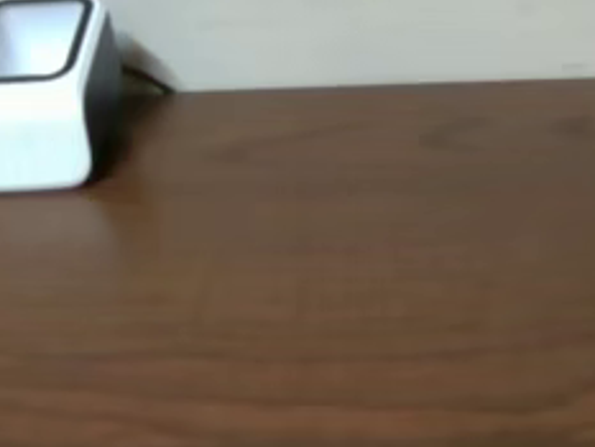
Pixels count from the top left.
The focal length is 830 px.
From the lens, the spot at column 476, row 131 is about 528 mm away.
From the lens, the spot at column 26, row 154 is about 509 mm away.
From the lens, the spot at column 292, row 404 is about 342 mm away.
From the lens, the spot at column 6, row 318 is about 419 mm away.
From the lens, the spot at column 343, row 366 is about 357 mm away.
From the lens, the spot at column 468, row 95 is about 576 mm away.
